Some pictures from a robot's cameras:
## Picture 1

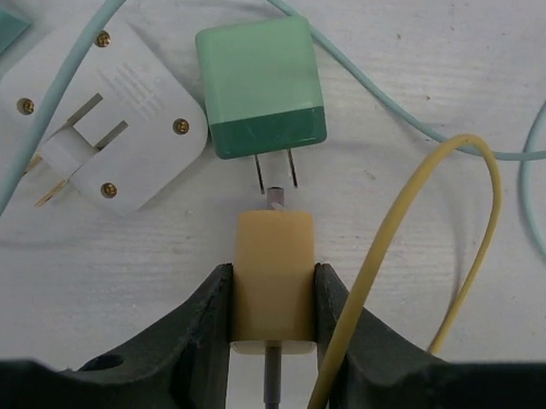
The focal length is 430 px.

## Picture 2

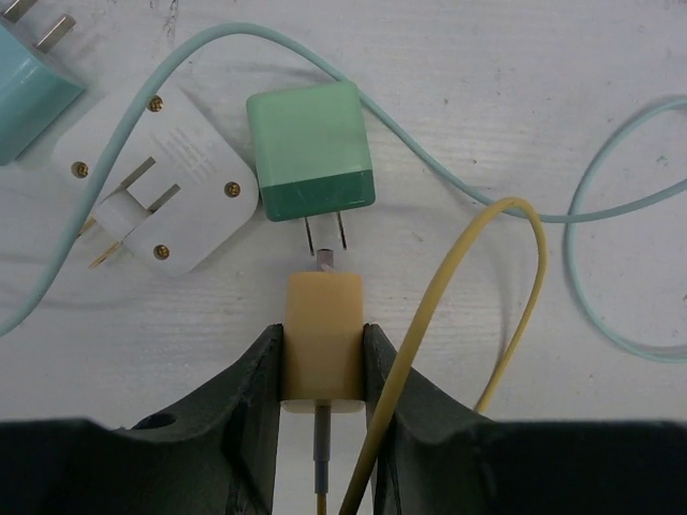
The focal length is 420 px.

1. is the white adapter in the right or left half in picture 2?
Left
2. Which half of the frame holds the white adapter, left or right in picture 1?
Left
